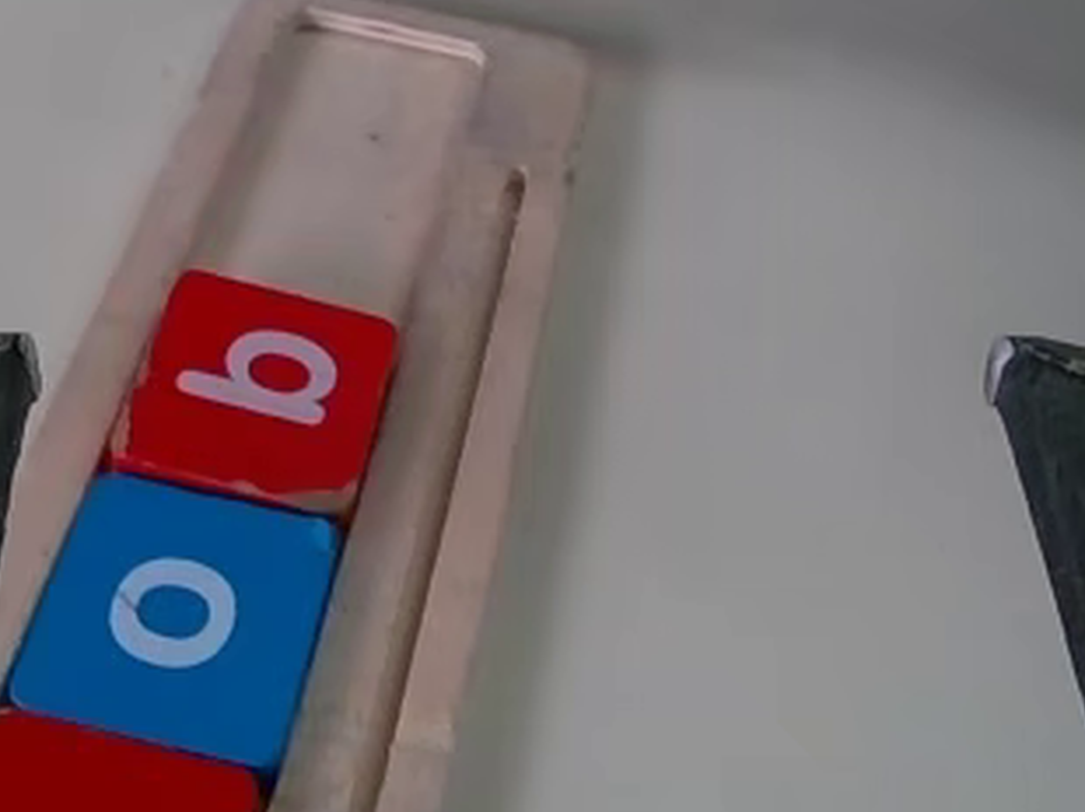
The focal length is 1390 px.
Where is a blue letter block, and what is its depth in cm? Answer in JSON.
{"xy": [180, 617], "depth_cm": 15.8}
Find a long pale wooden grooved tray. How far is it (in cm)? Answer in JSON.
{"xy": [372, 155], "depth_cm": 21.0}
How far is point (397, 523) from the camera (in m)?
0.172
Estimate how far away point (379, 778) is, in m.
0.155
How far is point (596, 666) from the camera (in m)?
0.165
